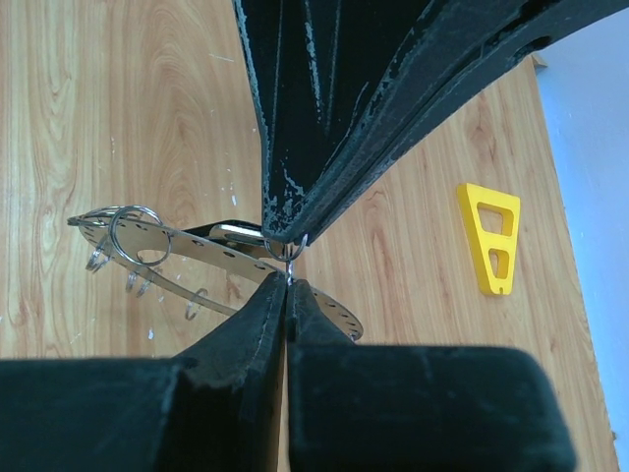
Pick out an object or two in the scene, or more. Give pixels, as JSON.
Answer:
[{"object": "keyring", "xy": [197, 248]}, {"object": "key", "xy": [233, 229]}]

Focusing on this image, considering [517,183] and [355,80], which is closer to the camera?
[355,80]

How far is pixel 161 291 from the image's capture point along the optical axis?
0.314m

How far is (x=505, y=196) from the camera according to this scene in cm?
51.9

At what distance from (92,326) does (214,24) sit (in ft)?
0.915

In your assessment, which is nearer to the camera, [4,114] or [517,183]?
[4,114]

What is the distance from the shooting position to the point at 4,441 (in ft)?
0.097

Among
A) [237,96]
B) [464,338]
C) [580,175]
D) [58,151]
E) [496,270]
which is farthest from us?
[580,175]

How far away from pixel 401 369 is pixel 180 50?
1.266ft

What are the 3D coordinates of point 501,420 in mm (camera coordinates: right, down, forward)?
(14, 13, 31)

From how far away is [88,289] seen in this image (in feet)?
0.951

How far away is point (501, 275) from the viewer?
1.631 ft

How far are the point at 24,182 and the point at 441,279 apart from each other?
390mm

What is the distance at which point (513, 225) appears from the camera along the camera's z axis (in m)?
0.517

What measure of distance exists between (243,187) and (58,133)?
0.471 feet

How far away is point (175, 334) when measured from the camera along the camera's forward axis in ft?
1.027

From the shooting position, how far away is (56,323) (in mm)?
277

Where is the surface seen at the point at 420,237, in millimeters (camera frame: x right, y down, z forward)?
(113, 2, 456)
